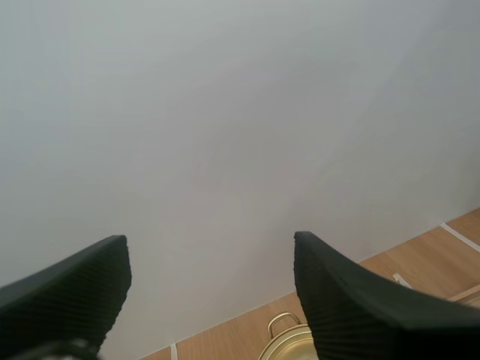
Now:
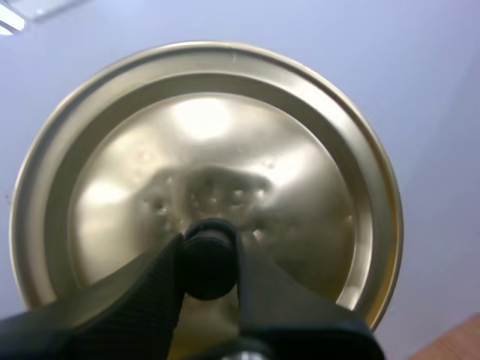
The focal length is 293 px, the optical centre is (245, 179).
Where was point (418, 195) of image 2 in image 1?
[391, 91]
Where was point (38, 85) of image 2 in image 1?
out of view
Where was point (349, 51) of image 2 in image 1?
out of view
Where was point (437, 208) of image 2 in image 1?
[407, 112]
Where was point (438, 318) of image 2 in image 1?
[377, 228]
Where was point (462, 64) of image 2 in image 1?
out of view
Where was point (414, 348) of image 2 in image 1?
[348, 253]
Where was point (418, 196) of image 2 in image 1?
[391, 92]
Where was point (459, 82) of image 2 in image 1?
out of view
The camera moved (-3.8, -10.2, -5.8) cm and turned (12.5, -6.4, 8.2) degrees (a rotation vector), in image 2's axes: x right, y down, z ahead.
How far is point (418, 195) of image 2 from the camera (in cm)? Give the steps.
Same point in image 1: (391, 91)
Lens distortion: small
With the camera's turn undone = (391, 91) rotated by (-12.5, 6.4, -8.2) degrees = (416, 132)
Disparity in y = 132 - 195 = -63 px
Pixels from centre = 132 - 179 = -47 px
Depth = (focal length * move down - pixels from centre * move ahead) / disparity = (293 * (-10.2) - (-47) * (-5.8)) / (-63) = (-2988.6 - 272.6) / (-63) = -3261.2 / (-63) = 51.8 cm
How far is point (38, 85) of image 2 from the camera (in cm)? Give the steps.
Same point in image 1: out of view, so can't triangulate
Depth ≈ 35.5 cm
